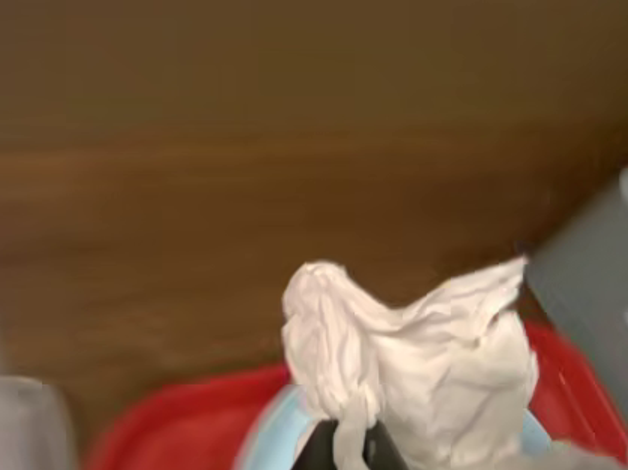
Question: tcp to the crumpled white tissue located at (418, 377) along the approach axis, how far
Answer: 0.037 meters.

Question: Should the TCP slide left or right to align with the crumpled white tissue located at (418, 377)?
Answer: Right.

